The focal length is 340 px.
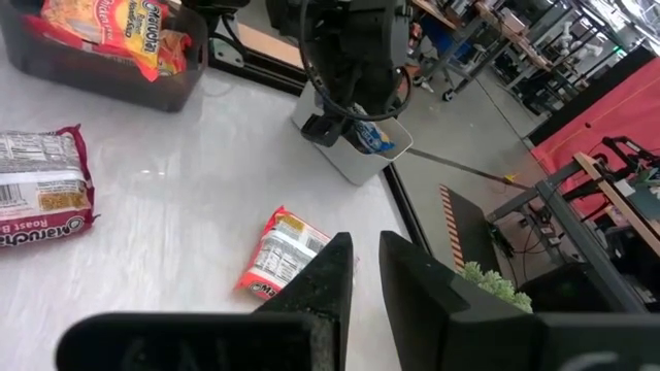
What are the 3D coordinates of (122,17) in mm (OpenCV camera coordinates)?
(-235, -192, 370)

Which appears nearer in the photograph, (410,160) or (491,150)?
(410,160)

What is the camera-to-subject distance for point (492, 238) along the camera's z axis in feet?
8.272

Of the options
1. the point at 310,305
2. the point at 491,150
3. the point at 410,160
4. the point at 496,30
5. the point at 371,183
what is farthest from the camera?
the point at 491,150

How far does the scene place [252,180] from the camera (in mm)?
446

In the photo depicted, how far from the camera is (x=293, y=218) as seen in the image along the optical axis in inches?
15.87

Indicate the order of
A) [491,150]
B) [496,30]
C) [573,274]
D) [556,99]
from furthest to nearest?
[556,99] → [491,150] → [496,30] → [573,274]

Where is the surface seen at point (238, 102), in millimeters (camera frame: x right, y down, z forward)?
(-146, -134, 523)

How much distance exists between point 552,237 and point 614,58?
284.5 centimetres

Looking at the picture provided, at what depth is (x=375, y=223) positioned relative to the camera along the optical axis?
0.539 meters

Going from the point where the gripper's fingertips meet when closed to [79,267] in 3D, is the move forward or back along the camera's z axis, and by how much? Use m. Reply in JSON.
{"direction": "forward", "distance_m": 0.170}

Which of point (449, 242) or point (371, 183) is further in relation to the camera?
point (449, 242)

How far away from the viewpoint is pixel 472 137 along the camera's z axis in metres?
3.630

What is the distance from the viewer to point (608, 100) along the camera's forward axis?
349.7cm

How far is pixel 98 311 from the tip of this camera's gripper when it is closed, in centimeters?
27.3

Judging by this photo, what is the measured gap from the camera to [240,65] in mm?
554

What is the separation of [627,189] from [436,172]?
45.96 inches

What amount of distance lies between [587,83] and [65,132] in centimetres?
531.0

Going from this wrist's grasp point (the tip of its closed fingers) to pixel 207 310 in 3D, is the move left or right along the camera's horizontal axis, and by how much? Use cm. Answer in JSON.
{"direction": "left", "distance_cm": 12.9}

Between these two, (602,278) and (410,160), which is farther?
(410,160)

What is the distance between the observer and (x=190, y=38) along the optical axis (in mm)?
465

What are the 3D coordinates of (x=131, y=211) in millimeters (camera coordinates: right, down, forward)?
(-200, 24, 332)

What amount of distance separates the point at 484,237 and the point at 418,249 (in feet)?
8.667

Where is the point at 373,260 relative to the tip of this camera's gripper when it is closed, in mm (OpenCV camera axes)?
(51, 88, 377)

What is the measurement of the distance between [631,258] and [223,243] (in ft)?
7.663

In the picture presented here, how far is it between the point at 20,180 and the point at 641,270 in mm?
2465

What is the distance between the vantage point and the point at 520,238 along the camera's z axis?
2.754m
